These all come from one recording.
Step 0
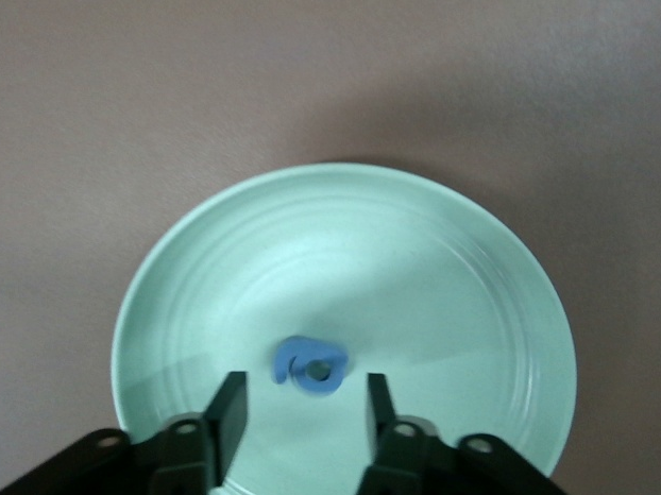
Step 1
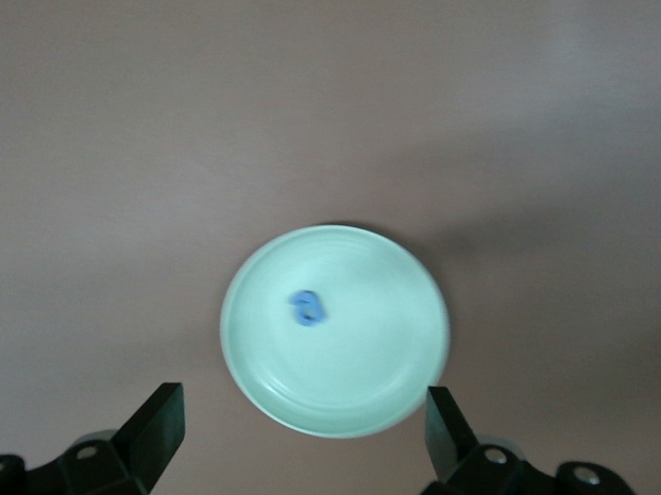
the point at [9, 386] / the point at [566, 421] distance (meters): 0.561
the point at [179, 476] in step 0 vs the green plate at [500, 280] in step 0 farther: green plate at [500, 280] in step 0
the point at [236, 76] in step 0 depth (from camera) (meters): 0.176
